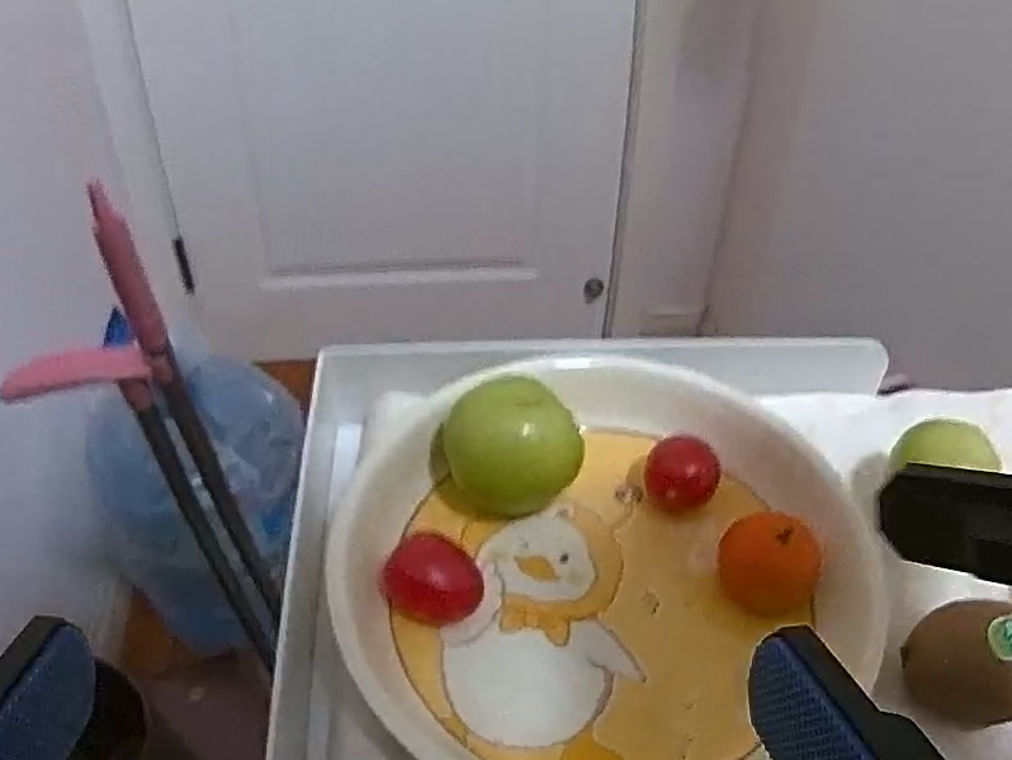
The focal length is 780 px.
grip width for the small red fruit at x=433, y=580 ... 0.03 metres
real distance the small red fruit at x=433, y=580 to the green apple at x=510, y=437 ... 0.06 metres
breadth of the green apple at x=510, y=437 ... 0.05 metres
viewer distance to the green apple at x=510, y=437 ... 0.27 metres
measured depth of the small red fruit at x=433, y=580 ... 0.26 metres
